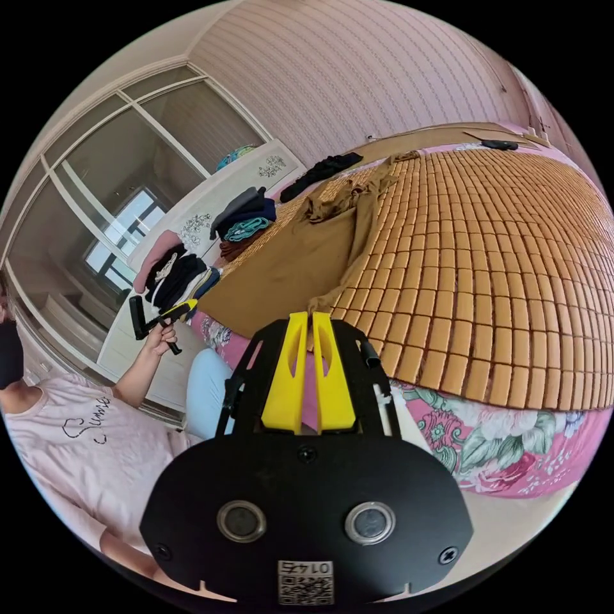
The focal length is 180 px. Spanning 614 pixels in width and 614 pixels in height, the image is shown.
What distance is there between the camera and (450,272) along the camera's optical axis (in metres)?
0.214

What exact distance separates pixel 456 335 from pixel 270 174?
1.998 meters

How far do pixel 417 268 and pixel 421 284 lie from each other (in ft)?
0.111

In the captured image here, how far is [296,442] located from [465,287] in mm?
276

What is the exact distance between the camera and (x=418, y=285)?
239mm

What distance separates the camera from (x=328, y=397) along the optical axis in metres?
0.065

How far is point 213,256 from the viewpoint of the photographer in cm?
137.5

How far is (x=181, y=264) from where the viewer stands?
83.4cm

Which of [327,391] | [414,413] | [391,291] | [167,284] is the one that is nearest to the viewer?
[327,391]

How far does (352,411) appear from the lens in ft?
0.196

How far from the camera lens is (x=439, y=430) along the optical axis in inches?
5.54

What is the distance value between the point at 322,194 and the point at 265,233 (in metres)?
0.418

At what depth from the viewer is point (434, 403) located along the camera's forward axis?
0.521 feet

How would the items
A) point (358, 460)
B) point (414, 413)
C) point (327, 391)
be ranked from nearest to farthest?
point (358, 460) < point (327, 391) < point (414, 413)

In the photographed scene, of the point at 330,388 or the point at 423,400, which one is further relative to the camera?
the point at 423,400

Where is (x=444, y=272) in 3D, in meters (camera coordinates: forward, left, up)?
(0.220, -0.205, 0.061)

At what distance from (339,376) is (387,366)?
0.559 ft

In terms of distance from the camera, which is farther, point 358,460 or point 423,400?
point 423,400

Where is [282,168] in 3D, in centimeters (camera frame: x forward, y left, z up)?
(149.9, 27.2, 150.6)

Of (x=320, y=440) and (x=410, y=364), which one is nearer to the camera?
(x=320, y=440)

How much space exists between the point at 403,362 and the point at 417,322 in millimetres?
59

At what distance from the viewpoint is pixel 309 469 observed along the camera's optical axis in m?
0.039

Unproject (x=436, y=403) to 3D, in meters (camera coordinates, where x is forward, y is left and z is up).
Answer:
(0.157, -0.146, -0.103)
